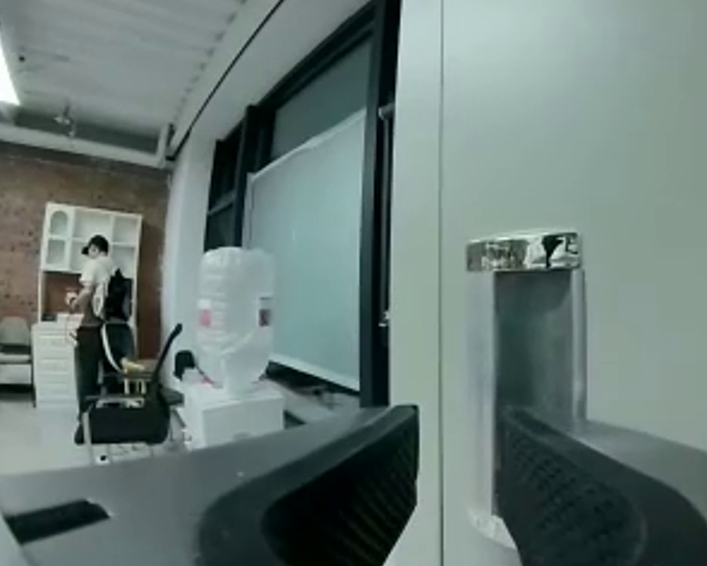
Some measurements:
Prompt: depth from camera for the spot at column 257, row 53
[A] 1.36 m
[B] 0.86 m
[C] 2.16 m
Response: [C] 2.16 m

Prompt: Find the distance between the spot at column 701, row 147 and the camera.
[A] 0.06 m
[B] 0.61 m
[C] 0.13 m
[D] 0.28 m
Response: [A] 0.06 m

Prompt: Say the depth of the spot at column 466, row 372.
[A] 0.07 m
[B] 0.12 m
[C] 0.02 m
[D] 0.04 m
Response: [B] 0.12 m

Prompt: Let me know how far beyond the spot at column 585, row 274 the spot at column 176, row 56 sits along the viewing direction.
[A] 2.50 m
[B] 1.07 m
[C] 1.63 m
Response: [A] 2.50 m

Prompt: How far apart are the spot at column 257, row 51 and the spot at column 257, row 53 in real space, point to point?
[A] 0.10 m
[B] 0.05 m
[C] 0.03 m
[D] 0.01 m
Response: [C] 0.03 m

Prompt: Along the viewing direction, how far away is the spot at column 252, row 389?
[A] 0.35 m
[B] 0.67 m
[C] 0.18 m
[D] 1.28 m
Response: [D] 1.28 m

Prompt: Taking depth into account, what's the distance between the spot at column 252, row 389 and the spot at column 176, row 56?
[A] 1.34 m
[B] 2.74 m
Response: [B] 2.74 m

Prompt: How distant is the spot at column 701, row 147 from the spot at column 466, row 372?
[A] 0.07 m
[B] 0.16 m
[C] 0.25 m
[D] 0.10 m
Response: [D] 0.10 m

